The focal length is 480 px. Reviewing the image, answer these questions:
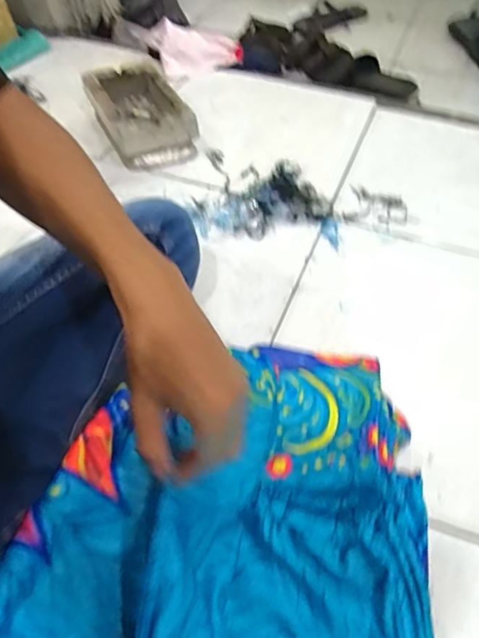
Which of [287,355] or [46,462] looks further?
[287,355]

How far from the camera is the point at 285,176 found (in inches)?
29.20

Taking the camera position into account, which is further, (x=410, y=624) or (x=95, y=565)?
(x=95, y=565)

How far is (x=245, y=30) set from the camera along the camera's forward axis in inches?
47.98

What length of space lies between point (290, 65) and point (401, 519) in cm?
111.9

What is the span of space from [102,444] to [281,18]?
4.120ft

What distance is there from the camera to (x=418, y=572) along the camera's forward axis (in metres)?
0.391

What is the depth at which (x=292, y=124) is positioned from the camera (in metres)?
0.867

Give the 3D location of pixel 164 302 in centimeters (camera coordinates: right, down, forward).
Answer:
(-5.0, -1.2, 33.8)

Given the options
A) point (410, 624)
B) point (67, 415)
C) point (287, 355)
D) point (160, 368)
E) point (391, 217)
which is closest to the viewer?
point (160, 368)

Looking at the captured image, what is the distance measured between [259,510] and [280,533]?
2.7 centimetres

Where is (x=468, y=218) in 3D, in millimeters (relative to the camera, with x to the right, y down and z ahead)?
(352, -155, 692)

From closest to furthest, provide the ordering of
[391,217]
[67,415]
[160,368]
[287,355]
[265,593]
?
[160,368] → [265,593] → [67,415] → [287,355] → [391,217]

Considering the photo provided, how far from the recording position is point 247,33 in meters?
1.205

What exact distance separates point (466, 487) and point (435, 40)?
119.5cm

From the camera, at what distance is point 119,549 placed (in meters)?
0.424

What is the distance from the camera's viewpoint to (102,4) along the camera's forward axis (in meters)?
1.097

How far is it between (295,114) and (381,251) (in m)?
0.363

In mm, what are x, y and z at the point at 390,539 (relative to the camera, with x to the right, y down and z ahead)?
(129, 186, 398)

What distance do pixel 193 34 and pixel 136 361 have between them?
954mm

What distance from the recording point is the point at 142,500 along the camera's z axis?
0.460m

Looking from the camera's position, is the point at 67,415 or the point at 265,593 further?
the point at 67,415

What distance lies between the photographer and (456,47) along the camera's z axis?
1.157m
